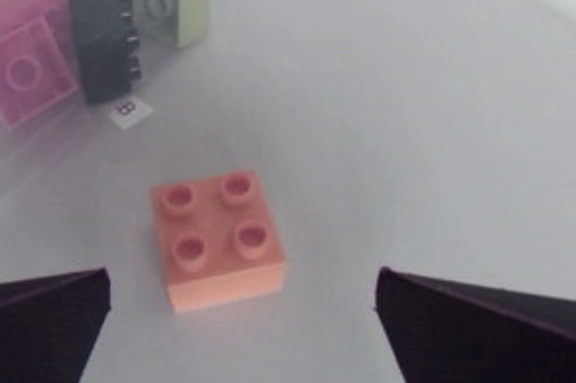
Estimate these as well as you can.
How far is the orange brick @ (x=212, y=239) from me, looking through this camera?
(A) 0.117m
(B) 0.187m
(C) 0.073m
A

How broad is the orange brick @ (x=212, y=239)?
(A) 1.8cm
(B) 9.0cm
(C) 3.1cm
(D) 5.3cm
C

